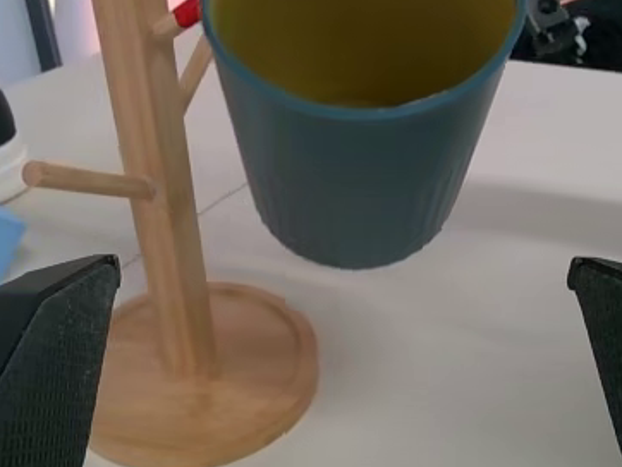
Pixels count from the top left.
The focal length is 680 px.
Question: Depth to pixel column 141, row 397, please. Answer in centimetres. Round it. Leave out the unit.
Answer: 30

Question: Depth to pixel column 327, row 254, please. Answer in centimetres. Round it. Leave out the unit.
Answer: 24

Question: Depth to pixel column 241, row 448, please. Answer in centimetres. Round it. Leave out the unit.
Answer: 28

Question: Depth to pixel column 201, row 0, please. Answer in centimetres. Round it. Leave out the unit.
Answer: 17

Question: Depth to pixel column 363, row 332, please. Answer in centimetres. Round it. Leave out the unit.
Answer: 35

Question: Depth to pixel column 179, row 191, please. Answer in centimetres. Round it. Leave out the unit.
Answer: 27

